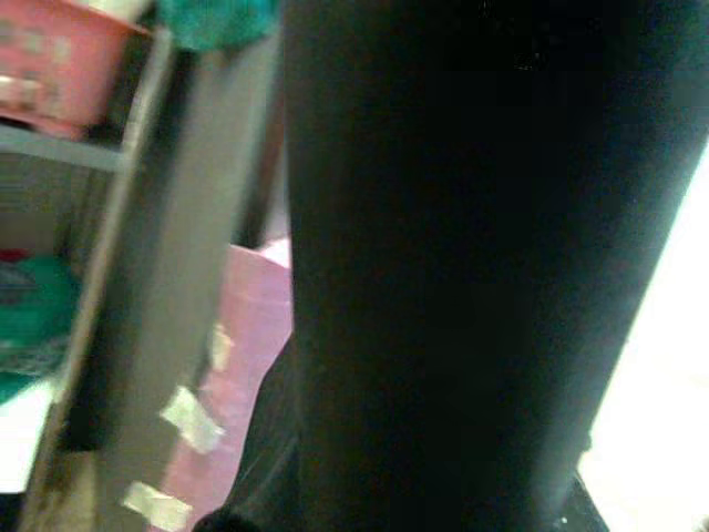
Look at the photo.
closest to cam between pixel (183, 376) and pixel (565, 48)?
Pixel (565, 48).
closest to cam between pixel (520, 220) and pixel (42, 129)?
Pixel (520, 220).
closest to cam between pixel (239, 235) and pixel (57, 126)?
Pixel (239, 235).
